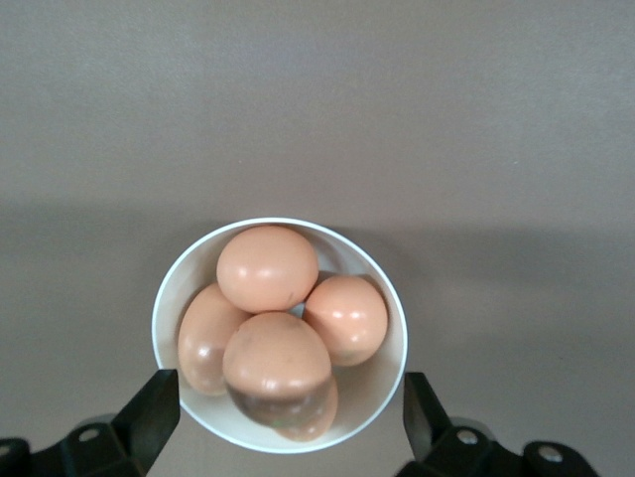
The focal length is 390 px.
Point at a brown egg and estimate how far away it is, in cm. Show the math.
Position in the image: (268, 265)
Edge pixels: (216, 273), (318, 263)
Span in pixels = √((318 − 216)² + (273 − 263)²) = 102 px
Physical span ≈ 4.6 cm
Depth = focal length × physical span ÷ span in pixels = 390 × 4.6 ÷ 102 = 17.6 cm
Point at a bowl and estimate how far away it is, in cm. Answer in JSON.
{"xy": [367, 385], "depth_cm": 18.9}
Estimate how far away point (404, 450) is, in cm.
23.9
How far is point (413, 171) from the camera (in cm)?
20.0
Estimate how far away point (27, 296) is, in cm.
22.8
